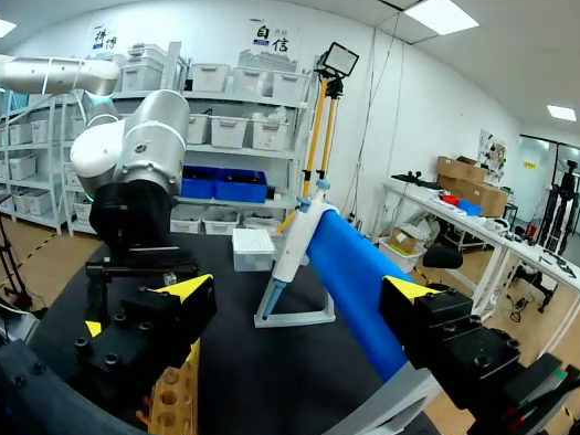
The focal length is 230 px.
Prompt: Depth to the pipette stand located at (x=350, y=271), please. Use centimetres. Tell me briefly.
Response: Somewhere near 20.8 cm.

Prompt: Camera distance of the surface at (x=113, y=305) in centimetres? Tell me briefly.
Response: Close to 36.4 cm.

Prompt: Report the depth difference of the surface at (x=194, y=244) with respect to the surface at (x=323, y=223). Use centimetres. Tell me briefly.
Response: 38.8 cm more distance.

